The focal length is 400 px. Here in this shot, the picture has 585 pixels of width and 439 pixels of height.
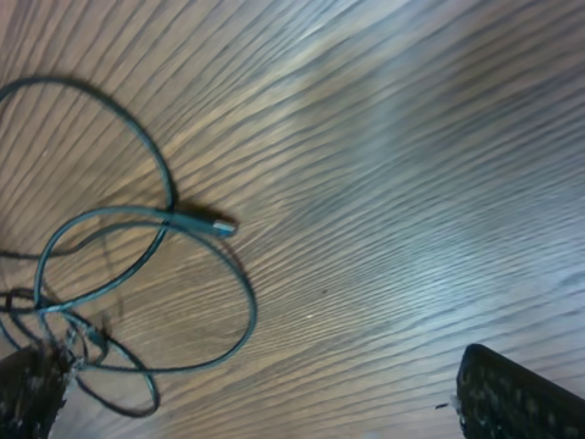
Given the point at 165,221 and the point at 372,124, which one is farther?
the point at 165,221

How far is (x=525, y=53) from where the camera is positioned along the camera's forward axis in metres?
0.162

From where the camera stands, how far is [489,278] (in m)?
0.213

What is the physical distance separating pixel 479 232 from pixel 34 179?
294 mm

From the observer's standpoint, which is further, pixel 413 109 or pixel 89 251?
pixel 89 251

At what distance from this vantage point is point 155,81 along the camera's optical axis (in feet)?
0.698

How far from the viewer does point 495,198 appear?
7.57 inches

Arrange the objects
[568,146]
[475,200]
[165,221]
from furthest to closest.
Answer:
[165,221] → [475,200] → [568,146]

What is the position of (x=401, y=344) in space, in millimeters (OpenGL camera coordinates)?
(67, -78, -251)

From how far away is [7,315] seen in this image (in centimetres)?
37.7

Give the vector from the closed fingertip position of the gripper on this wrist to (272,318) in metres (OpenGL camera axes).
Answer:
(-0.008, -0.034, -0.178)

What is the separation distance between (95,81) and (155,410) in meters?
0.311

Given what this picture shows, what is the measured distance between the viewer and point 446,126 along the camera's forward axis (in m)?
0.183

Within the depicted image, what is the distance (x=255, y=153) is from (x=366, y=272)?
0.307ft

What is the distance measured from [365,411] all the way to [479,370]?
228 millimetres

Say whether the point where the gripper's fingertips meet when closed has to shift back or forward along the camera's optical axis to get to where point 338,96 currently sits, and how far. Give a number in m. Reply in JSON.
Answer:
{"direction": "forward", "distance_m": 0.095}

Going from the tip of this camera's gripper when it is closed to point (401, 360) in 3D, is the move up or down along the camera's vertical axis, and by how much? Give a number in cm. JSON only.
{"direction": "down", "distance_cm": 5.6}

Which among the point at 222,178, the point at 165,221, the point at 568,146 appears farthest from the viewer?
the point at 165,221

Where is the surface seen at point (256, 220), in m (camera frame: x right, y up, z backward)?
(-0.022, 0.000, -0.237)

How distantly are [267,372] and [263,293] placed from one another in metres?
0.077

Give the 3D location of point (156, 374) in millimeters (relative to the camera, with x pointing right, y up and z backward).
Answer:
(-123, -140, -350)

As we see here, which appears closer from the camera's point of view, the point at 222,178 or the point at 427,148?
the point at 427,148

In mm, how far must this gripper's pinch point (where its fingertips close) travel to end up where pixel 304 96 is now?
138

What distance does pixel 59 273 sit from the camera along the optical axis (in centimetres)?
32.2

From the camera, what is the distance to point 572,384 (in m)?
0.229

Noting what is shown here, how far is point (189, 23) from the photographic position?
0.193m

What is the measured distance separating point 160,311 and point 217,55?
0.659ft
